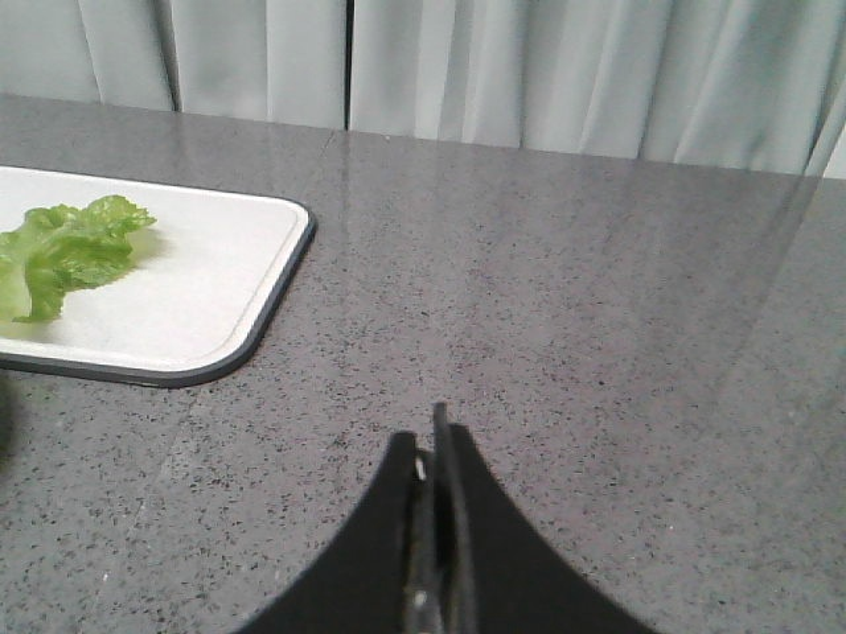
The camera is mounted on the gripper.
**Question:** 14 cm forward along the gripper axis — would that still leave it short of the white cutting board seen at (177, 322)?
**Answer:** yes

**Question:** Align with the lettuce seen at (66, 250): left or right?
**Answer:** left

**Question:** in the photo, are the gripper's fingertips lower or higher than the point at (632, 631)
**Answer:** higher

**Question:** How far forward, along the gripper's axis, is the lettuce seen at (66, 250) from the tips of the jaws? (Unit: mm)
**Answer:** 324 mm

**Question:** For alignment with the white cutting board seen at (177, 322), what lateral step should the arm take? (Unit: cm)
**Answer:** 15.7 cm to the left

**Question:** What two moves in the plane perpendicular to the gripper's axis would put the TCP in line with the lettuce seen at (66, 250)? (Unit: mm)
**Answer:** 241 mm to the left; 51 mm down

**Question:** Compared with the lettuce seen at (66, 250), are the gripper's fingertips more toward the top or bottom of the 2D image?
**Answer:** bottom

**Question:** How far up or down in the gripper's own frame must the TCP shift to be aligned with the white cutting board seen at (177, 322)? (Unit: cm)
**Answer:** 8.6 cm down

